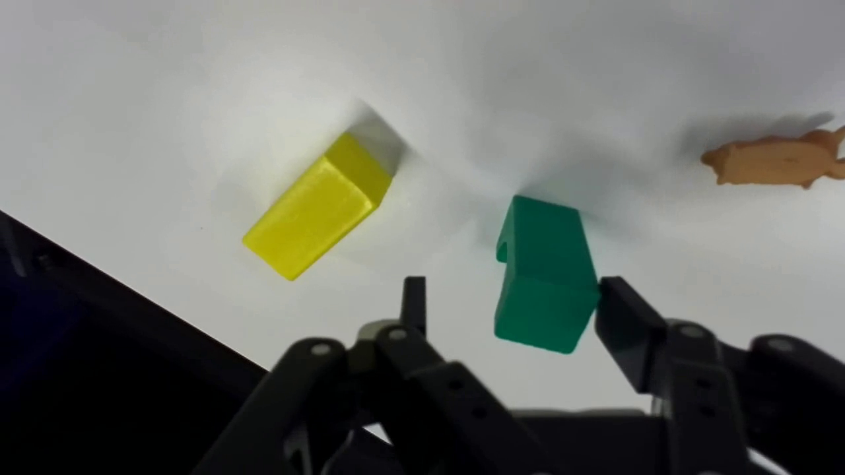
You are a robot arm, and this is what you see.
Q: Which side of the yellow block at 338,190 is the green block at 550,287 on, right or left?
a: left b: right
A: b
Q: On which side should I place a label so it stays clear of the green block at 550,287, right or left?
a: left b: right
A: a
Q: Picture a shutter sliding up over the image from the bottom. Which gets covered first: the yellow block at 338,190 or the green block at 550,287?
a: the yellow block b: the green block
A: b
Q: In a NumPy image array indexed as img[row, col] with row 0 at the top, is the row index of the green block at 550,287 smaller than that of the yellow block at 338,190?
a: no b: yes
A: a
